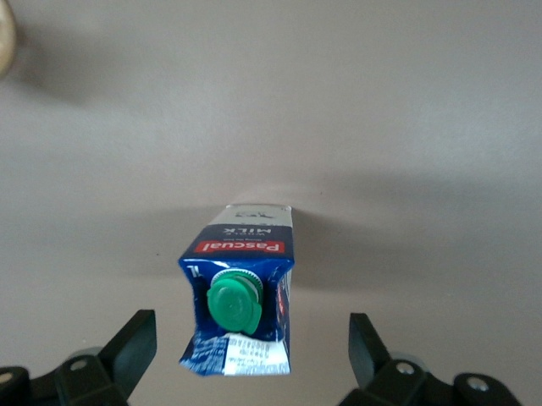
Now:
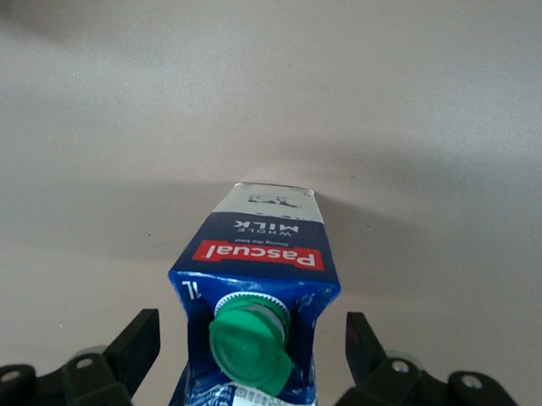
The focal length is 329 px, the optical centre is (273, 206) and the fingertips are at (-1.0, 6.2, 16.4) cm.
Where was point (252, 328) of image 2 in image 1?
[235, 289]
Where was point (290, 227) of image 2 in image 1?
[265, 230]
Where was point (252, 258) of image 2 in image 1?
[235, 248]
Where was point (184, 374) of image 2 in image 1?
[191, 338]
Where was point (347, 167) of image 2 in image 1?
[317, 185]
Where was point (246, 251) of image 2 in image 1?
[231, 245]
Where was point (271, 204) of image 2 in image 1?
[253, 217]
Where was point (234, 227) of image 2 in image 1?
[223, 232]
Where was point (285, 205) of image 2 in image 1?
[264, 217]
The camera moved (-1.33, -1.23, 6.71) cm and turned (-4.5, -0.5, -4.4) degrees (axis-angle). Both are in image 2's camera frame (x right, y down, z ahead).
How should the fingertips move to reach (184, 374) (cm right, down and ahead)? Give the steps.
Match in image 1: (191, 338)
Lens distortion: small
Without the rotation = (191, 338) rotated by (4.5, 0.5, 4.4) degrees = (188, 302)
Disparity in y = 302 - 374 = -72 px
Pixels from centre = 302 - 206 = 96 px
Depth = (focal length * move down - pixels from centre * move ahead) / disparity = (329 * (-1.23) - 96 * 6.71) / (-72) = (-404.67 - 644.16) / (-72) = -1048.83 / (-72) = 14.6 cm
Right of the camera = (x - centre x) * depth / focal length = (184 - 273) * 14.6 / 329 = -3.9 cm
Down from the camera = (y - centre y) * depth / focal length = (374 - 206) * 14.6 / 329 = 7.5 cm
From the fingertips = (right, down, depth) - fingertips = (-3.9, 7.5, 14.6) - (-1.0, 6.2, 16.4) = (-2.9, 1.3, -1.8) cm
Is that point where the fingertips would close? maybe
